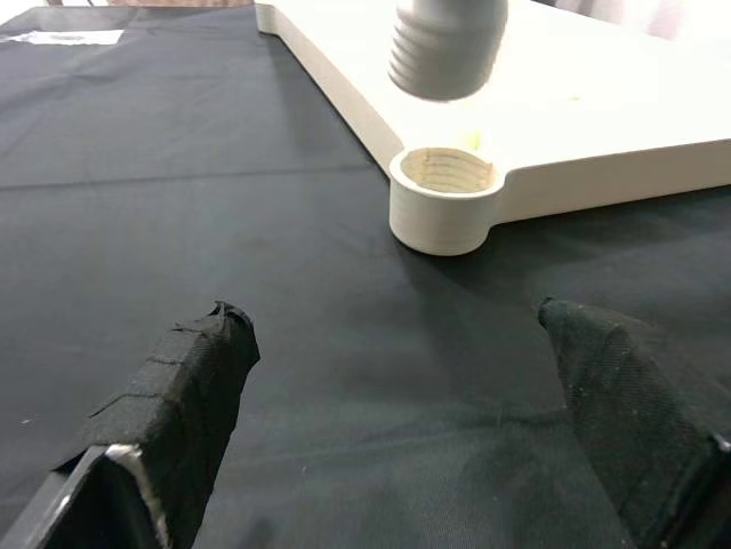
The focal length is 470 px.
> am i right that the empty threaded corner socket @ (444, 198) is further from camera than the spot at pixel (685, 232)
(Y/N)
N
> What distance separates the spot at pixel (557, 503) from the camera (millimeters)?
Roughly 141 mm from the viewpoint.
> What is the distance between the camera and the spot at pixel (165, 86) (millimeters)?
416 mm.
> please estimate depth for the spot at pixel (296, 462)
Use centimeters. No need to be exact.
15 cm.
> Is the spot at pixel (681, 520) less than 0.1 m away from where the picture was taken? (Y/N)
Y
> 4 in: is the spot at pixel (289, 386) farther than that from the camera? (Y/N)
Y
